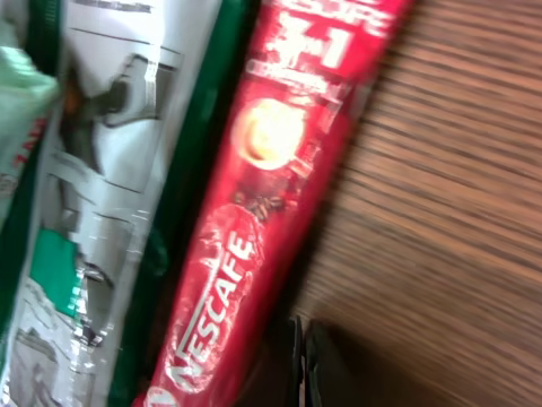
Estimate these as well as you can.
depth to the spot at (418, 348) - 8.5cm.
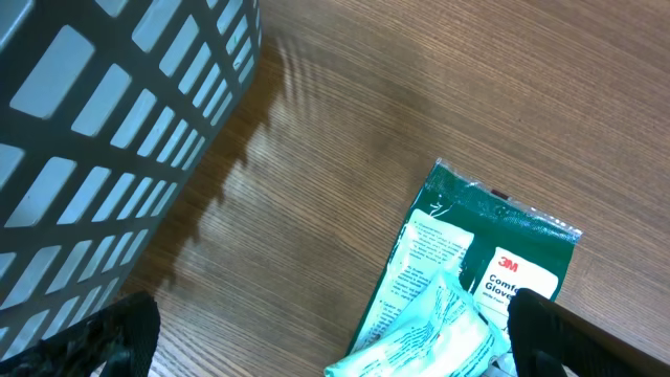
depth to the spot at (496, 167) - 29.2cm.
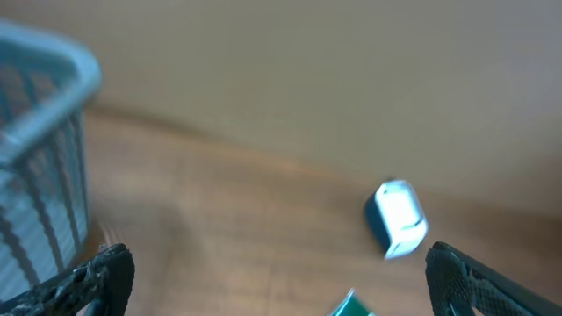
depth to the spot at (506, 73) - 53.1cm.
